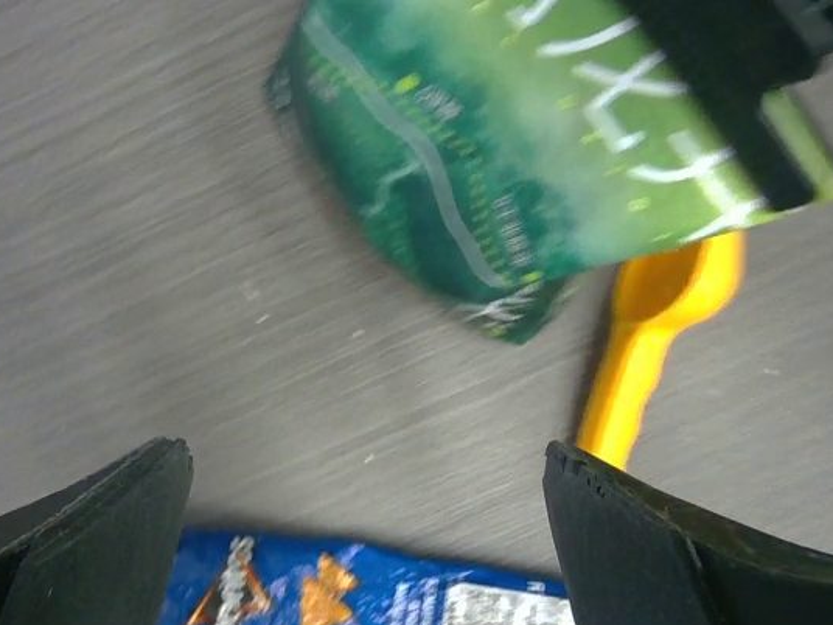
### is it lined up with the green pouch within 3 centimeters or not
no

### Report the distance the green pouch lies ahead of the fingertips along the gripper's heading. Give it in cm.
12.5 centimeters

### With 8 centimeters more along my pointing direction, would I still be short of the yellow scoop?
yes

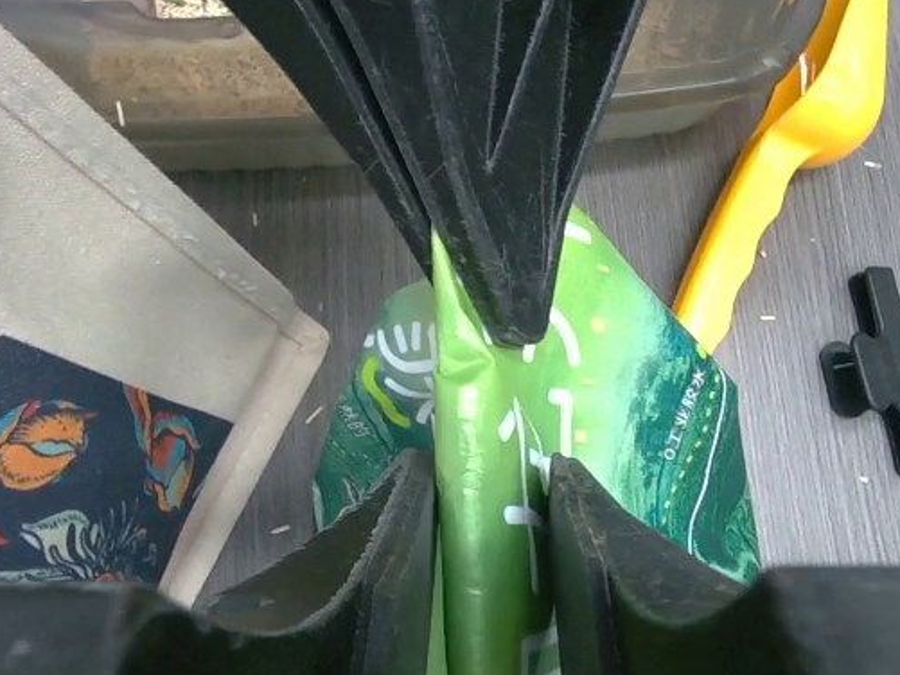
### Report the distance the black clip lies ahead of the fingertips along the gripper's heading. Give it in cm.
12.0 centimeters

